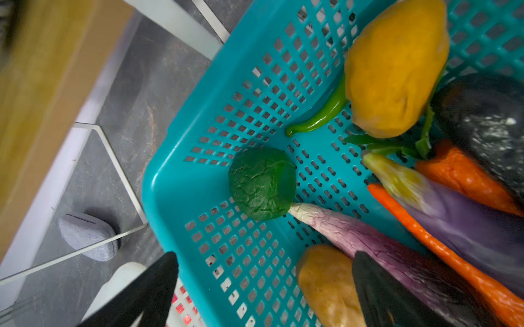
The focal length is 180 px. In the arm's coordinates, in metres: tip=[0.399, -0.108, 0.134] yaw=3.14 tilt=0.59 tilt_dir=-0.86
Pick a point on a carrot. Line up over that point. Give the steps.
Carrot: pixel (452, 169)
Going straight down, the gripper lands at: (302, 208)
Offset right in the picture: about 0.107 m
Offset up in the picture: about 0.041 m
Picture right, in the arm's axes = (cos(yaw), sin(yaw)) = (cos(3.14), sin(3.14)) = (-1.000, 0.002)
Picture up, in the arm's axes = (-sin(yaw), cos(yaw)) = (-0.002, -1.000)
Move = offset right * picture right + offset up * picture up = 0.107 * (-1.000, 0.002) + 0.041 * (-0.002, -1.000) = (-0.107, -0.041) m
Goal = tip + move = (0.399, -0.108) + (-0.107, -0.041) = (0.292, -0.149) m
Distance to move = sqrt((-0.107)^2 + (-0.041)^2) = 0.115 m
Lined up to begin with (within 0.02 m)? 0.115 >= 0.02, so no
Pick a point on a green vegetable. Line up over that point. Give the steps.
Green vegetable: pixel (262, 178)
Going straight down, the gripper lands at: (302, 208)
Offset right in the picture: about -0.023 m
Offset up in the picture: about 0.033 m
Picture right, in the arm's axes = (cos(yaw), sin(yaw)) = (cos(3.14), sin(3.14)) = (-1.000, 0.002)
Picture up, in the arm's axes = (-sin(yaw), cos(yaw)) = (-0.002, -1.000)
Move = offset right * picture right + offset up * picture up = -0.023 * (-1.000, 0.002) + 0.033 * (-0.002, -1.000) = (0.023, -0.033) m
Goal = tip + move = (0.399, -0.108) + (0.023, -0.033) = (0.422, -0.141) m
Distance to move = sqrt(0.023^2 + (-0.033)^2) = 0.040 m
Lined up to begin with (within 0.02 m)? 0.040 >= 0.02, so no
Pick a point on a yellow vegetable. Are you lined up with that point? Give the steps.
Yellow vegetable: pixel (397, 55)
Going straight down, the gripper lands at: (302, 208)
Offset right in the picture: about 0.067 m
Offset up in the picture: about 0.106 m
Picture right, in the arm's axes = (cos(yaw), sin(yaw)) = (cos(3.14), sin(3.14)) = (-1.000, 0.002)
Picture up, in the arm's axes = (-sin(yaw), cos(yaw)) = (-0.002, -1.000)
Move = offset right * picture right + offset up * picture up = 0.067 * (-1.000, 0.002) + 0.106 * (-0.002, -1.000) = (-0.067, -0.106) m
Goal = tip + move = (0.399, -0.108) + (-0.067, -0.106) = (0.332, -0.214) m
Distance to move = sqrt((-0.067)^2 + (-0.106)^2) = 0.125 m
Lined up (within 0.02 m)? 0.125 >= 0.02, so no
